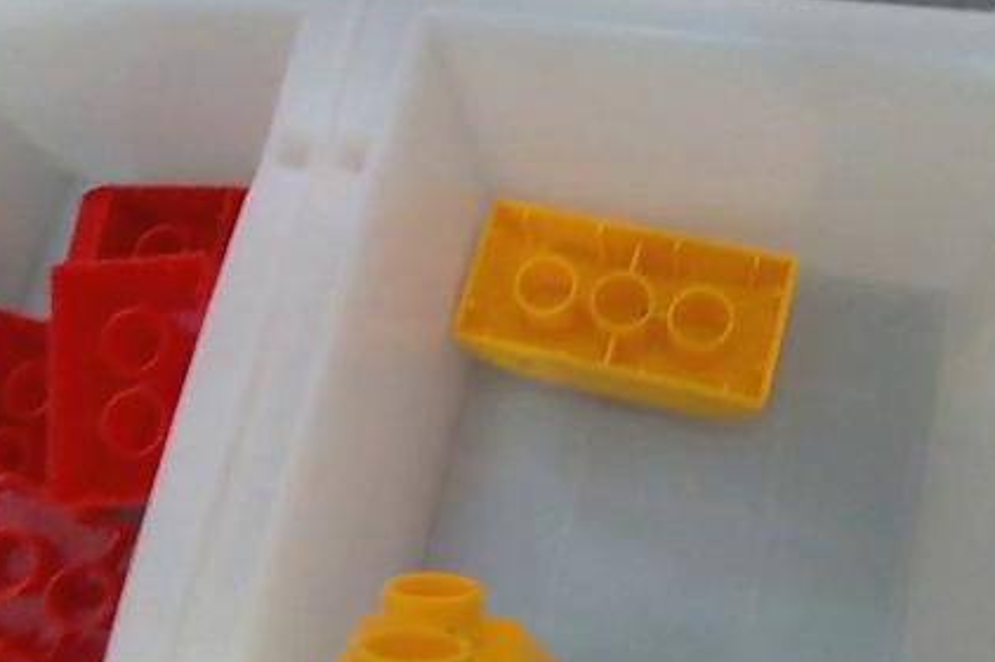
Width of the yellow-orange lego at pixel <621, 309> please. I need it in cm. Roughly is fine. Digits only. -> 3
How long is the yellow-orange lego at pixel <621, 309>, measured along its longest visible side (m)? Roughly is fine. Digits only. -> 0.06
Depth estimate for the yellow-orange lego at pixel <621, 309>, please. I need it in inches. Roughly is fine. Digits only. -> 7
